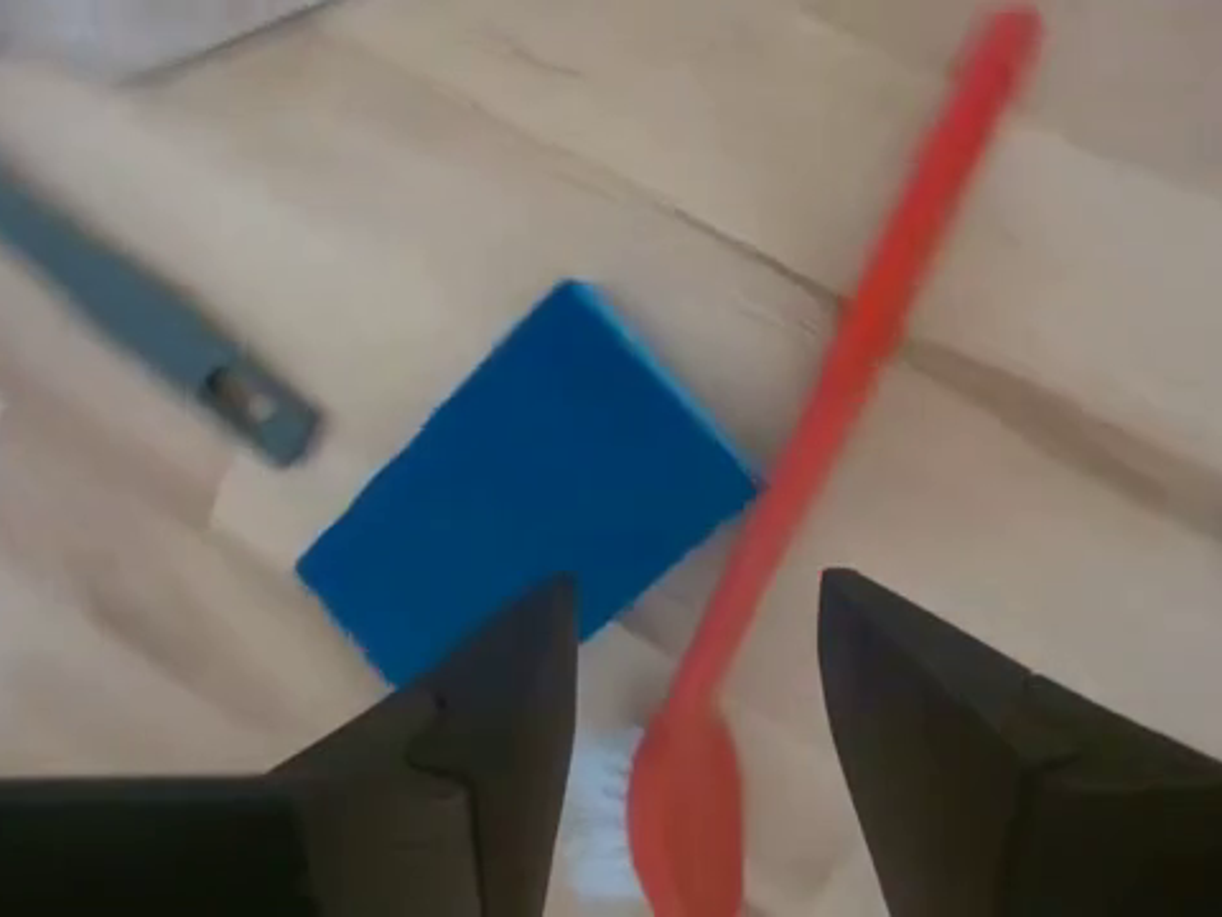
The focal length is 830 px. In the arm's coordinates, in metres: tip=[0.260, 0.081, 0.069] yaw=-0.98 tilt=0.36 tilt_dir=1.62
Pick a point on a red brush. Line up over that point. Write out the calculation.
Red brush: pixel (854, 383)
Where the gripper would land: (782, 495)
Gap right in the image ~ 0.014 m
Gap up in the image ~ 0.024 m
Image right, in the arm's axes = (cos(yaw), sin(yaw)) = (cos(-0.98), sin(-0.98)) = (0.557, -0.830)
Image up, in the arm's axes = (-sin(yaw), cos(yaw)) = (0.830, 0.557)
Move = gap right * image right + gap up * image up = 0.014 * (0.557, -0.830) + 0.024 * (0.830, 0.557) = (0.028, 0.002) m
New position = tip + move = (0.260, 0.081) + (0.028, 0.002) = (0.288, 0.083) m
Length of the move = sqrt(0.028**2 + 0.002**2) = 0.028 m
Lined up before the move (within 0.02 m)? 0.028 >= 0.02, so no
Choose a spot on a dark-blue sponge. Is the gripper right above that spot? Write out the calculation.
Dark-blue sponge: pixel (525, 485)
Where the gripper would land: (782, 495)
Gap right in the image ~ -0.059 m
Gap up in the image ~ -0.001 m
Image right, in the arm's axes = (cos(yaw), sin(yaw)) = (cos(-0.98), sin(-0.98)) = (0.557, -0.830)
Image up, in the arm's axes = (-sin(yaw), cos(yaw)) = (0.830, 0.557)
Move = gap right * image right + gap up * image up = -0.059 * (0.557, -0.830) + (-0.001) * (0.830, 0.557) = (-0.034, 0.048) m
New position = tip + move = (0.260, 0.081) + (-0.034, 0.048) = (0.226, 0.129) m
Length of the move = sqrt((-0.034)**2 + 0.048**2) = 0.059 m
Lined up (within 0.02 m)? 0.059 >= 0.02, so no
